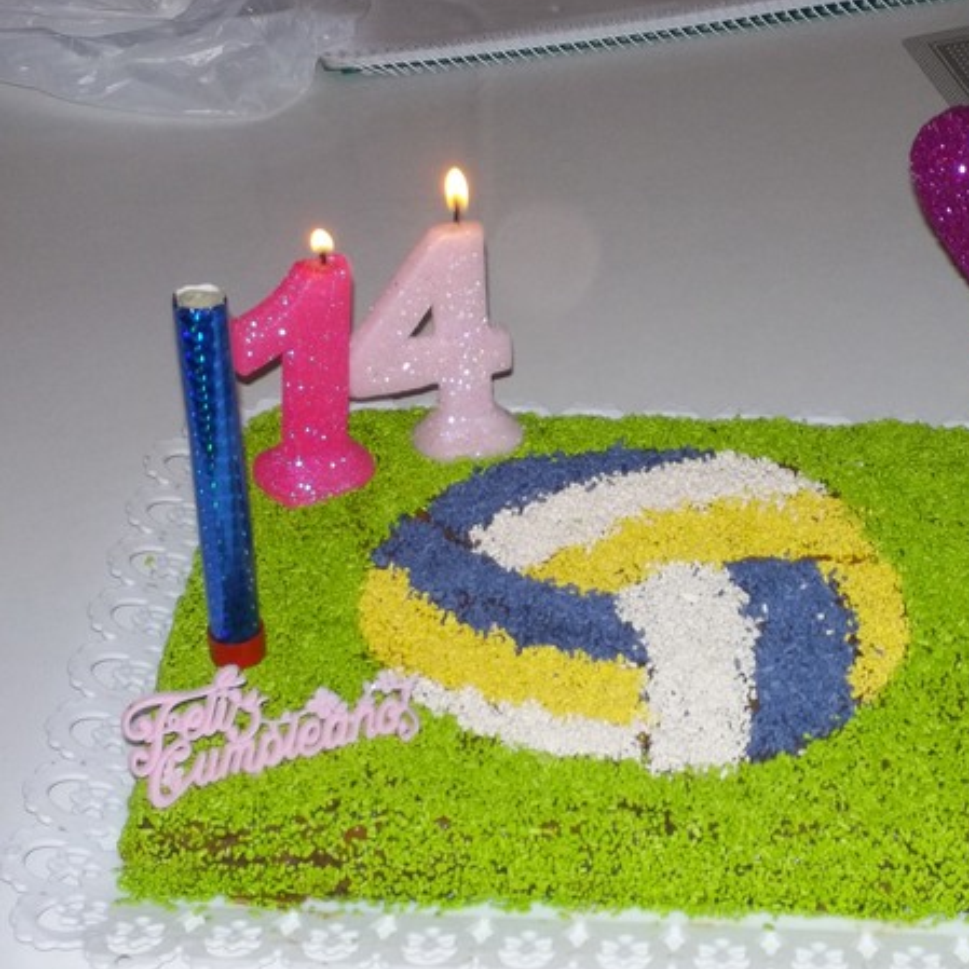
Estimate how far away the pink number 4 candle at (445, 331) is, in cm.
101.2
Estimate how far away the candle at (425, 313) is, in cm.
101.2
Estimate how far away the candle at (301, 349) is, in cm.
99.7
